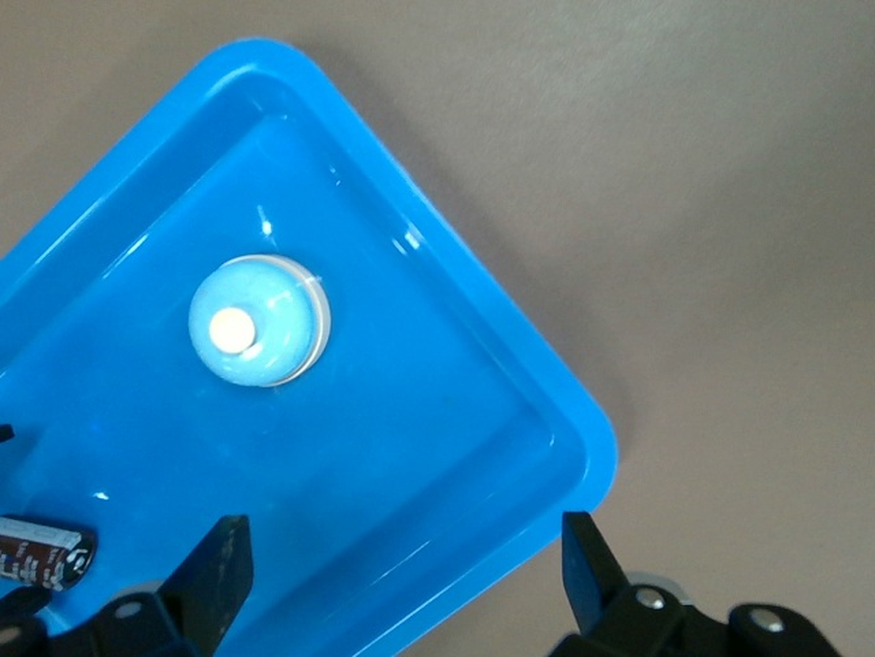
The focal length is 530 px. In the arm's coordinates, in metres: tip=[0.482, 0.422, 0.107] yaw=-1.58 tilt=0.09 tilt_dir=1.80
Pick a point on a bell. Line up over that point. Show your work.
Bell: pixel (256, 323)
Spot straight below the gripper: (435, 419)
Error right in the image ≈ -0.074 m
Error up in the image ≈ 0.054 m
Image right, in the arm's axes = (cos(yaw), sin(yaw)) = (cos(-1.58), sin(-1.58)) = (-0.009, -1.000)
Image up, in the arm's axes = (-sin(yaw), cos(yaw)) = (1.000, -0.009)
Move = error right · image right + error up · image up = -0.074 · (-0.009, -1.000) + 0.054 · (1.000, -0.009) = (0.055, 0.074) m
Goal = tip + move = (0.482, 0.422) + (0.055, 0.074) = (0.537, 0.496) m
Distance to move = √(0.055² + 0.074²) = 0.092 m
Lined up already (within 0.02 m)? 0.092 ≥ 0.02, so no
